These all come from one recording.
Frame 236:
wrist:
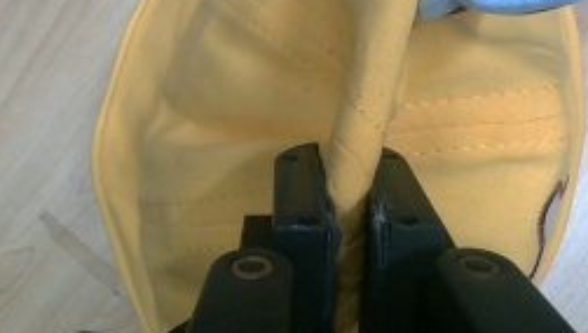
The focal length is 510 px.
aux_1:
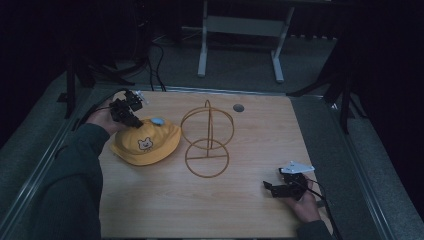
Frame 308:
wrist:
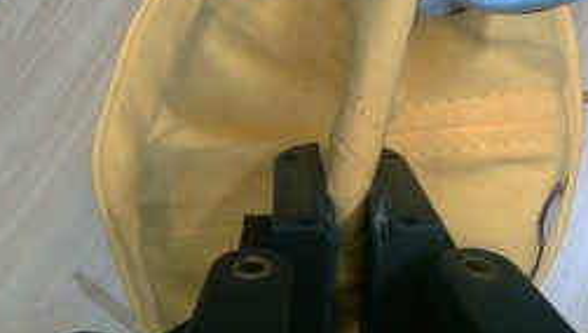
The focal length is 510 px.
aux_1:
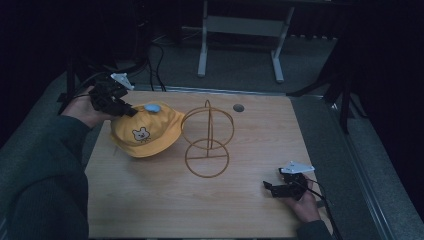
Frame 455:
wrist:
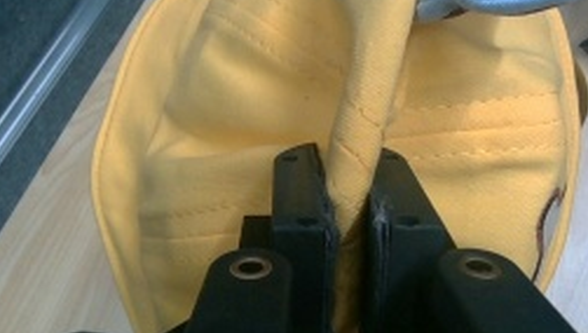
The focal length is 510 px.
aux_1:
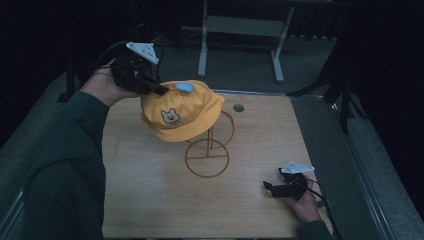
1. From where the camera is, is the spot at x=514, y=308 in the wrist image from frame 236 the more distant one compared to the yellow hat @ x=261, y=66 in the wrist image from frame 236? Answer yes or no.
no
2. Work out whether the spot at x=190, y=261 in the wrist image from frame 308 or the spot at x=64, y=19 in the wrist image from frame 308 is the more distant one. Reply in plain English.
The spot at x=64, y=19 in the wrist image from frame 308 is deeper.
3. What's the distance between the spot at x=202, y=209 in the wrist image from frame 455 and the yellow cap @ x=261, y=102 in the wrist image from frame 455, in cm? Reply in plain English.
I get 3.5 centimeters.
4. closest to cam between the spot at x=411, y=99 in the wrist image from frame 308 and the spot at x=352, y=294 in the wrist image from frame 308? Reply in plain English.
Closer: the spot at x=352, y=294 in the wrist image from frame 308
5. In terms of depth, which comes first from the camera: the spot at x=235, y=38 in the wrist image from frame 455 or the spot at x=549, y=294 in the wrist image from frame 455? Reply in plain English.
The spot at x=235, y=38 in the wrist image from frame 455, by the look of it.
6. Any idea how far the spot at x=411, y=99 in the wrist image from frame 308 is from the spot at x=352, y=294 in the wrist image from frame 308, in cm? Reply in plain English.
That's roughly 5.9 centimeters.
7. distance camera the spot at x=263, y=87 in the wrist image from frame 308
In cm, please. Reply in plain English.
I'd say 14.6 centimeters.
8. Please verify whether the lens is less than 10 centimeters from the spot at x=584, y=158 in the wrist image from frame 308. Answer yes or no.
no
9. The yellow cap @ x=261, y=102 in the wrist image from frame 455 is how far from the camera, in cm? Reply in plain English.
14.5 centimeters, roughly.
